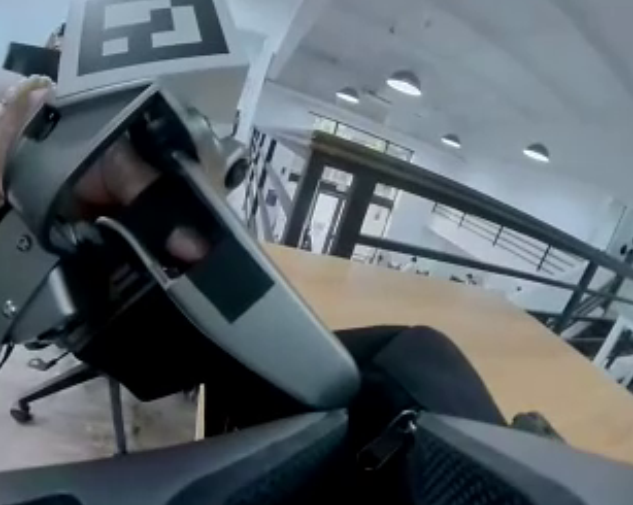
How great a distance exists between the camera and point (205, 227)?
122mm

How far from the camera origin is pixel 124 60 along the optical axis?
0.361ft

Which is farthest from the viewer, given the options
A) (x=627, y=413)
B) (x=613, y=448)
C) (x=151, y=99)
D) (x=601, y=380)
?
(x=601, y=380)

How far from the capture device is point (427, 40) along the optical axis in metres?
4.401

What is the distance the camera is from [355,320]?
471mm

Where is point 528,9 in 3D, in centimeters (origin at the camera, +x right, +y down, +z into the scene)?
(248.7, -312.3, 275.5)

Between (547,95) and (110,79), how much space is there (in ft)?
21.390

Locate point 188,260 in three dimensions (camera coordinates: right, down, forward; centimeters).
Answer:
(-5.0, 0.3, 12.2)

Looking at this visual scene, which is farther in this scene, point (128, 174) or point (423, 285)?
point (423, 285)

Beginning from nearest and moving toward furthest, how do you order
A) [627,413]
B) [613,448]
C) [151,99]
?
[151,99], [613,448], [627,413]

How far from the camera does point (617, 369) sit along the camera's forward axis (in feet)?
6.093

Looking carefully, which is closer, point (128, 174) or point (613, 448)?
point (128, 174)

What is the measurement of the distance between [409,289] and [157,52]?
625mm

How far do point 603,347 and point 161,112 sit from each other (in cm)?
222.0

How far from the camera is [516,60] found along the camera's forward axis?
3.908m

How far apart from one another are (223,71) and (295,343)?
0.369ft

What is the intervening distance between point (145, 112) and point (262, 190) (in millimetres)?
1842

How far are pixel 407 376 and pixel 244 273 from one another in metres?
0.077

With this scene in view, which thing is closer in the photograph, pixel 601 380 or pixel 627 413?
pixel 627 413

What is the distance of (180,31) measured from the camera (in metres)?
0.118

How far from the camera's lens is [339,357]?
0.402 ft

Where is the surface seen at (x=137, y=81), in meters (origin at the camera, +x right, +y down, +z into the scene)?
(-0.071, -0.065, 0.108)

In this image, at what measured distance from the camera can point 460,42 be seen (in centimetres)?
410.8
